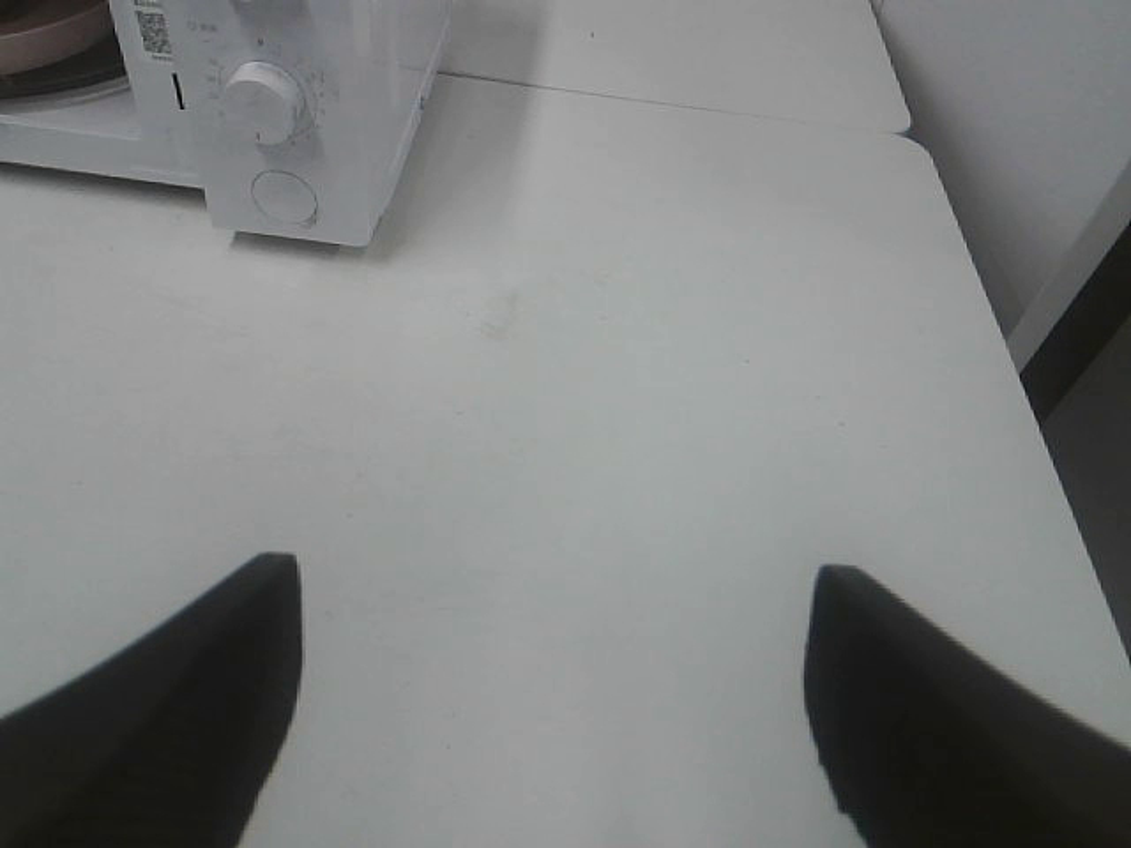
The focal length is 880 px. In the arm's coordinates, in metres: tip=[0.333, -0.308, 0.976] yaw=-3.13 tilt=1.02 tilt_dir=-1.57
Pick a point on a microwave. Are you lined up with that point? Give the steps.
Microwave: pixel (301, 106)
Where the gripper would land if lowered vertically: below the image
Error right in the image: about -0.124 m
Error up in the image: about 0.341 m
Image right, in the arm's axes = (cos(yaw), sin(yaw)) = (cos(-3.13), sin(-3.13)) = (-1.000, -0.012)
Image up, in the arm's axes = (-sin(yaw), cos(yaw)) = (0.012, -1.000)
Move = error right * image right + error up * image up = -0.124 * (-1.000, -0.012) + 0.341 * (0.012, -1.000) = (0.128, -0.340) m
Goal = tip + move = (0.333, -0.308) + (0.128, -0.340) = (0.461, -0.648) m
Distance to move = sqrt(0.128^2 + (-0.340)^2) = 0.363 m
Lined up (within 0.02 m)? 0.363 >= 0.02, so no
